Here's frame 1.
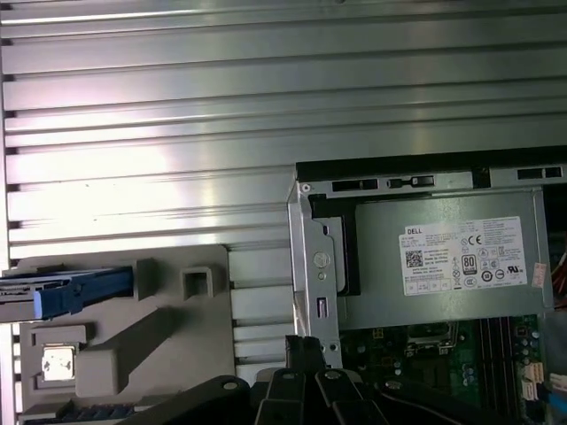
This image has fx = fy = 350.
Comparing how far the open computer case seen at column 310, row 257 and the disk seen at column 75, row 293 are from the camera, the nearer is the open computer case.
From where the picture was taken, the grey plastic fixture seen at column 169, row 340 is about 36cm away.
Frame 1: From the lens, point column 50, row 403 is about 35cm away.
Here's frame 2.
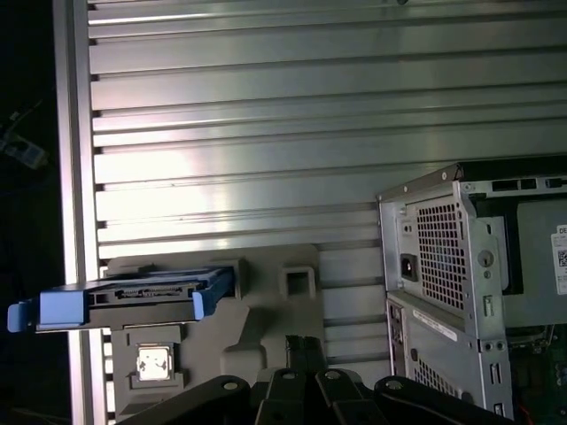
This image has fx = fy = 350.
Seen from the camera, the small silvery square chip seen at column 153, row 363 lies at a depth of 34cm.
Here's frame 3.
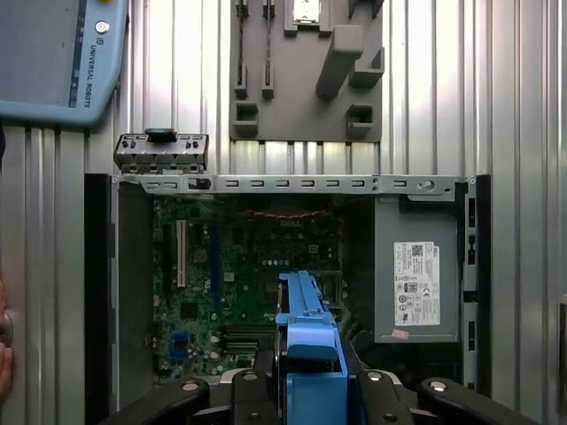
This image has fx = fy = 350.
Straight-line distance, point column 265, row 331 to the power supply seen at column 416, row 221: 24cm.
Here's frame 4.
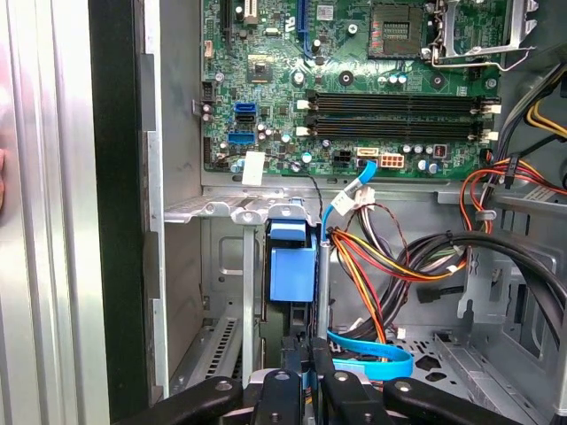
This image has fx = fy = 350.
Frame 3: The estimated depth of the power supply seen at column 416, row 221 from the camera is 32cm.
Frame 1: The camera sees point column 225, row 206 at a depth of 37cm.
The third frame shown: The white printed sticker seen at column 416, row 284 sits 32cm from the camera.
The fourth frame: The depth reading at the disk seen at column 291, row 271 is 17cm.
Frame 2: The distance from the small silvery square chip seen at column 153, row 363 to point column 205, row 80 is 30cm.
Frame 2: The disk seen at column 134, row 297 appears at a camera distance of 21cm.
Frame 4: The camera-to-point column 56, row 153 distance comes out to 33cm.
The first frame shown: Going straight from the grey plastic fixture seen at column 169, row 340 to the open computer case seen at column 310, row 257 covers 23cm.
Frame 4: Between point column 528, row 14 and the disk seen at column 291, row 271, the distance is 27cm.
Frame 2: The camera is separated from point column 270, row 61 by 38cm.
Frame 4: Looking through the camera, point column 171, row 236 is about 24cm away.
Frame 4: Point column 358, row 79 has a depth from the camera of 29cm.
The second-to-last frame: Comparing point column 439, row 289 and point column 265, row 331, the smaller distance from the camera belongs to point column 439, row 289.
